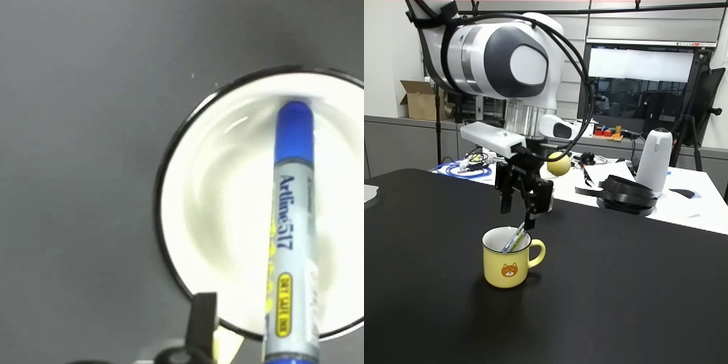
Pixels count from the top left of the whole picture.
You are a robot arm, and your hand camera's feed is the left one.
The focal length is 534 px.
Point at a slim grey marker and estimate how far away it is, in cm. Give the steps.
Pixel: (294, 243)
Endpoints: (270, 245), (315, 247)
Span in the image = √((315 - 270)² + (247 - 245)²) = 45 px
Real span ≈ 1.5 cm
Distance = focal length · real span / span in the image = 534 · 1.5 / 45 = 17.8 cm
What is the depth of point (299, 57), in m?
0.249
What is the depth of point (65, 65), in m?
0.246
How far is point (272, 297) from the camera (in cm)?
18.1
